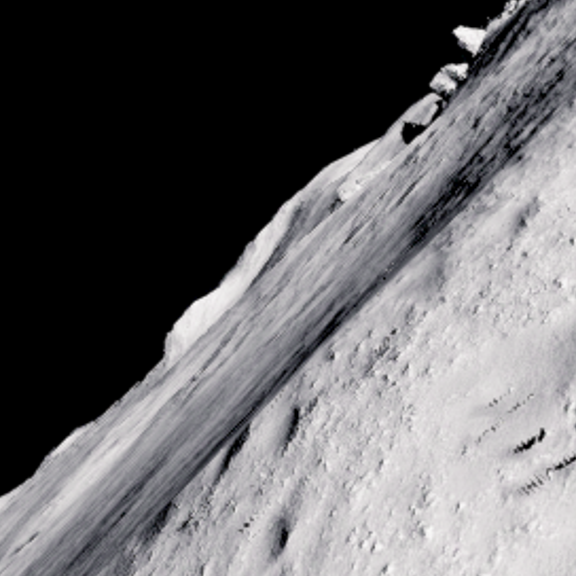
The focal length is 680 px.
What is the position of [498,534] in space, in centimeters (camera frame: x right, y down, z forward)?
(134, 150, 443)

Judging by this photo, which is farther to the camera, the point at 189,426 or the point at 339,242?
the point at 339,242

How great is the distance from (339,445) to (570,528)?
2.55 meters

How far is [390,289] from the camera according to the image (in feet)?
26.8

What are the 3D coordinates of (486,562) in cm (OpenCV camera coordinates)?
(123, 162, 436)

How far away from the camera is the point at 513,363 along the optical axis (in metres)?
5.49

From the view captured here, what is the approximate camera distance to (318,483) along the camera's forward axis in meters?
6.17

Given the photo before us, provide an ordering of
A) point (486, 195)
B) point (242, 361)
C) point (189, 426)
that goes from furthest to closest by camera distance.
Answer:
1. point (242, 361)
2. point (189, 426)
3. point (486, 195)

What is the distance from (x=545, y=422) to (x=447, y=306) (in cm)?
218

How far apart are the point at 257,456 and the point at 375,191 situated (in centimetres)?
1891

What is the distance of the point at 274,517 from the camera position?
21.0 feet

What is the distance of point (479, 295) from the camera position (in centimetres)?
657

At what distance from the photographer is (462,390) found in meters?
5.70

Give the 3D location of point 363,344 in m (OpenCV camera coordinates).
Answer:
(0.85, 0.56, 7.46)

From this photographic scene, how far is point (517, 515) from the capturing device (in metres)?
4.42

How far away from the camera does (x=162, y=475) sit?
1310 centimetres

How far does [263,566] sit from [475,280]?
319 cm

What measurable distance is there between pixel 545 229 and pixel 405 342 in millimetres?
1809

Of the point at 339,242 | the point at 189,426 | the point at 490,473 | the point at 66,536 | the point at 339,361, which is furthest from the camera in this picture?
the point at 339,242

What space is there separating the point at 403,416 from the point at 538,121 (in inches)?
286

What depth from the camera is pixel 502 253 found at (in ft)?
22.5

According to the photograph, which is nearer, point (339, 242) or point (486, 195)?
point (486, 195)

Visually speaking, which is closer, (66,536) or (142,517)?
(142,517)
